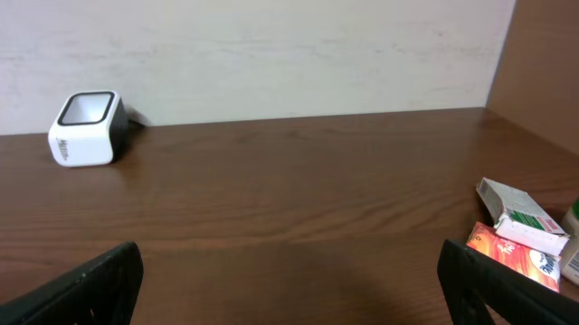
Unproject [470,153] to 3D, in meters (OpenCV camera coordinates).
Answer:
(0.308, -0.014, 0.487)

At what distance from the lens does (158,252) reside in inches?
12.49

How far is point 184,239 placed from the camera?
33.2 cm

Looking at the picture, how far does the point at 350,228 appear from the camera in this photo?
34.3 centimetres

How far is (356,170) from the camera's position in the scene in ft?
1.48

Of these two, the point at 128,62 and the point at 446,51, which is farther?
the point at 446,51

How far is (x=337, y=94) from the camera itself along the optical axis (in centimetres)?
61.3

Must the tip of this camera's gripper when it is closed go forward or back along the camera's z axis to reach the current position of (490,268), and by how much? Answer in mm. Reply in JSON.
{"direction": "back", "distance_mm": 23}

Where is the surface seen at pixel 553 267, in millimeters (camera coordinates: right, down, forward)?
(228, 91, 249)

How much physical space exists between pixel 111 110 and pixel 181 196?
209 millimetres

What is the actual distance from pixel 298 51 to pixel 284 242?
38.1 cm

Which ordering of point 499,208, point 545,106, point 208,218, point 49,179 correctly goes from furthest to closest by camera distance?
point 545,106, point 49,179, point 208,218, point 499,208

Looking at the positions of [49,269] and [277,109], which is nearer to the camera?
[49,269]

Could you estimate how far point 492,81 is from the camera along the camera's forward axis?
0.64m

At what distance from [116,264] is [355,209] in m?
0.32

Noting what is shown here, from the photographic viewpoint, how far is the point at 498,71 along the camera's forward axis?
613mm

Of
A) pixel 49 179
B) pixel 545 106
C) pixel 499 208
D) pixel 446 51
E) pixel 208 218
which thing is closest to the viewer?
pixel 499 208

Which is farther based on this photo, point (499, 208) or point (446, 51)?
point (446, 51)

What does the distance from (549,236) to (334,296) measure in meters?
0.19

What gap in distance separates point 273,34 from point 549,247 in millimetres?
491

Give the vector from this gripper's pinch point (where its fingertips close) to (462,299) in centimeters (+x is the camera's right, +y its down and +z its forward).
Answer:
(5.1, 0.5, -1.1)

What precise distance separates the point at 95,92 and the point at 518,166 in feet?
2.33

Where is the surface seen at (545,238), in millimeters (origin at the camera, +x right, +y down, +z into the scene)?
(226, 68, 254)

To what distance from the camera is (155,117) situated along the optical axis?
23.35 inches

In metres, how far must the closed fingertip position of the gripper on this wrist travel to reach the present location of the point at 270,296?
0.20

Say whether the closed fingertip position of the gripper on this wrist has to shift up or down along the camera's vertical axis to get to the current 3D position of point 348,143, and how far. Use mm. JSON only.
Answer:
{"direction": "up", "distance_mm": 66}

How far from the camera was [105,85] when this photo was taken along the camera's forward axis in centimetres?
54.8
